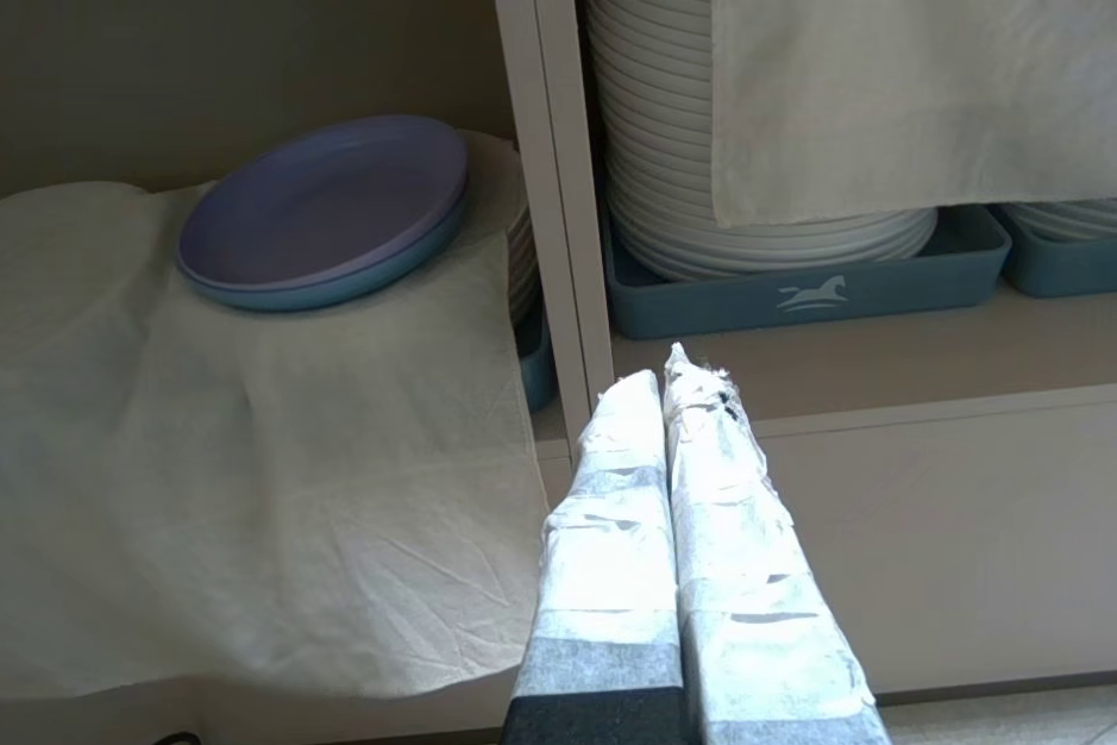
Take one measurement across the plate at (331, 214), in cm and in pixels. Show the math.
Actual size ~ 18.4 cm
Opposite edges: (181, 268), (467, 166)
Size in the image = sqrt((467 - 181)**2 + (268 - 166)**2) = 304 px
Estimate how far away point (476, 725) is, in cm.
68.7
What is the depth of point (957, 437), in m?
0.458
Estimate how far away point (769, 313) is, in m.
0.494
